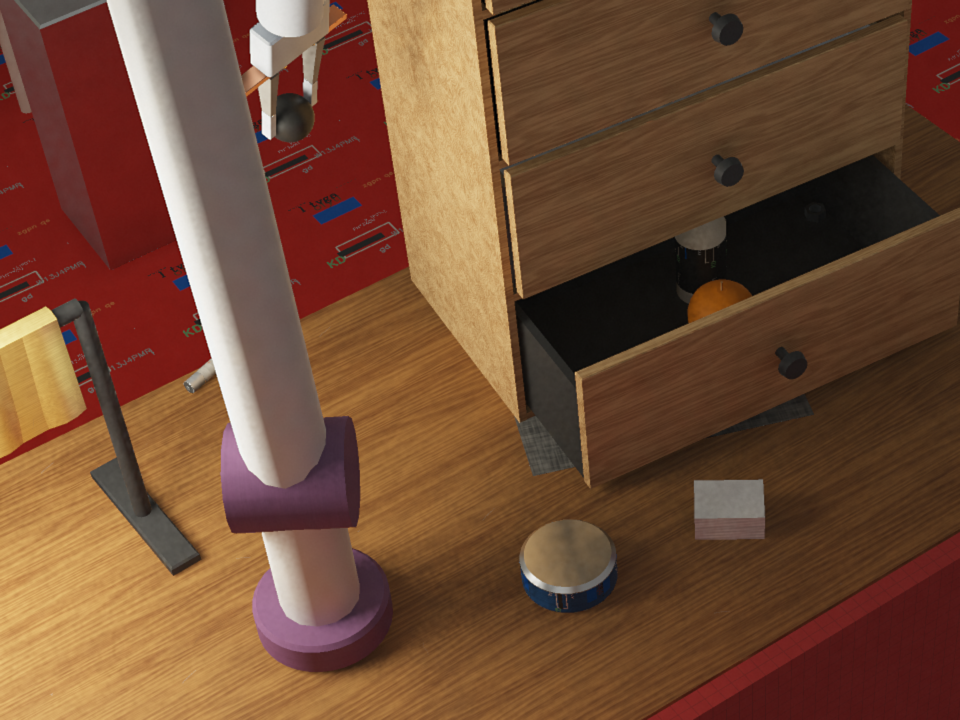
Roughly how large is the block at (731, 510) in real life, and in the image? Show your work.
Actual size: about 6.1 cm
Edge pixels: (694, 510), (763, 510)
Size in pixels = 763 - 694 = 69 px
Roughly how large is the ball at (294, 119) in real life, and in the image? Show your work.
Actual size: about 4.0 cm
Edge pixels: (293, 141), (296, 94)
Size in pixels = sqrt((296 - 293)^2 + (141 - 94)^2) = 47 px
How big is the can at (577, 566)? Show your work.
Actual size: about 8.4 cm
Edge pixels: (520, 566), (616, 566)
Size in pixels = 616 - 520 = 96 px
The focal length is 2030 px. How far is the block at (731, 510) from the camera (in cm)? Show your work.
Depth = focal length * actual size / size in pixels = 2030 * 6.1 / 69 = 179.5 cm
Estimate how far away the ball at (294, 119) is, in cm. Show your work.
Depth = focal length * actual size / size in pixels = 2030 * 4.0 / 47 = 172.8 cm
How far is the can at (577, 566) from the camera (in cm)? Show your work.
Depth = focal length * actual size / size in pixels = 2030 * 8.4 / 96 = 177.6 cm
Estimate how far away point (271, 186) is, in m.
3.53
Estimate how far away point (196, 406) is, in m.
2.00
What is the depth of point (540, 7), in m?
1.64
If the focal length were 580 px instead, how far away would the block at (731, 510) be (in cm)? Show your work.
Depth = focal length * actual size / size in pixels = 580 * 6.1 / 69 = 51.3 cm
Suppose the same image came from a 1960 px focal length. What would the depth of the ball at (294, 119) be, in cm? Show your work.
Depth = focal length * actual size / size in pixels = 1960 * 4.0 / 47 = 166.8 cm
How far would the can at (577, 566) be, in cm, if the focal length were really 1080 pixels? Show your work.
Depth = focal length * actual size / size in pixels = 1080 * 8.4 / 96 = 94.5 cm
